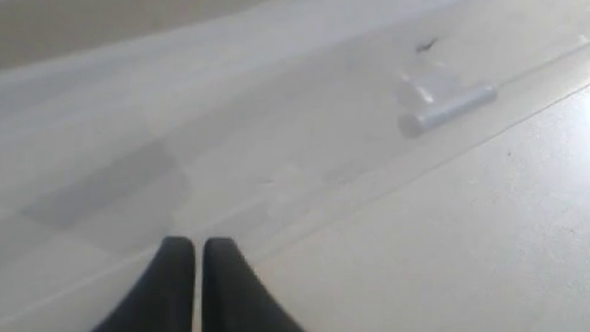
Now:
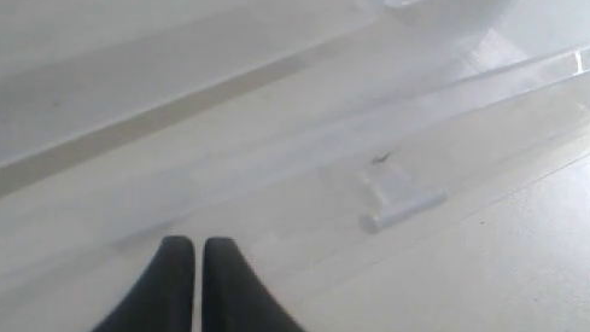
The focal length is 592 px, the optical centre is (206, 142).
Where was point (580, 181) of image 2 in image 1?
out of view
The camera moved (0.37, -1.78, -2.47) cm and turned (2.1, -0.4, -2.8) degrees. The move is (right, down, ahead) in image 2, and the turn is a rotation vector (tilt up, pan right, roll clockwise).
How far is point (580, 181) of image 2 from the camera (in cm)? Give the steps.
Same point in image 1: out of view, so can't triangulate
Estimated depth ≈ 37.4 cm
